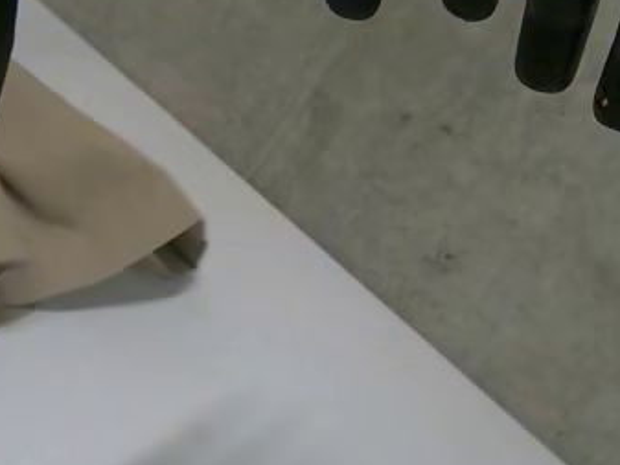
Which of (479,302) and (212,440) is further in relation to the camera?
(479,302)

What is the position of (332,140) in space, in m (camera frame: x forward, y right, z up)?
(0.720, 0.022, 0.089)

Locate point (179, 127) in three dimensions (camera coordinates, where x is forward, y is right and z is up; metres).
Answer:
(0.776, -0.137, 0.109)

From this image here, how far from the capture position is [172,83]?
784 millimetres

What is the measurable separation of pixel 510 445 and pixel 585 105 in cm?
30.2

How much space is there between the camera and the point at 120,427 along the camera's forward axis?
0.370m

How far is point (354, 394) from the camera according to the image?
1.748ft

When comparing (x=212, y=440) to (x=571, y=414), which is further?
(x=571, y=414)

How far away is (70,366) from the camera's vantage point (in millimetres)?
385

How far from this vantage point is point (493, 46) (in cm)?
64.9

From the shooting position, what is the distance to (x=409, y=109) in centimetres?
68.5

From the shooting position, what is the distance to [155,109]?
779 mm

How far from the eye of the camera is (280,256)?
2.189 feet

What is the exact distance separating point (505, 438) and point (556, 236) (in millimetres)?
186

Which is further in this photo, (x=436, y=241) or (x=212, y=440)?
(x=436, y=241)

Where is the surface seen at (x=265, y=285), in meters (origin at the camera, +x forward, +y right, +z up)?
(0.600, -0.036, -0.045)

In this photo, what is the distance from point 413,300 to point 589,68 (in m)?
0.261

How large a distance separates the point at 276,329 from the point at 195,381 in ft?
0.393

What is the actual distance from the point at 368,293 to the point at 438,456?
0.211 metres

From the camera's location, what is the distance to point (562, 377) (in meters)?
0.660

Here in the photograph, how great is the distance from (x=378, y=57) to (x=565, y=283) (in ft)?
0.889
